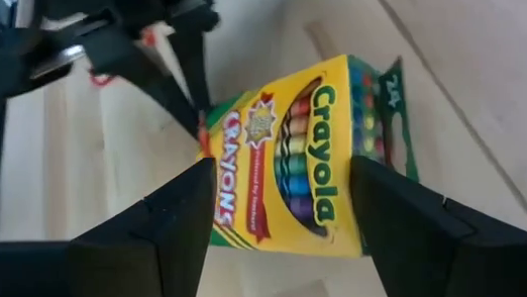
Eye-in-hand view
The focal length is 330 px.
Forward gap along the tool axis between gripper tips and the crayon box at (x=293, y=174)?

0.009m

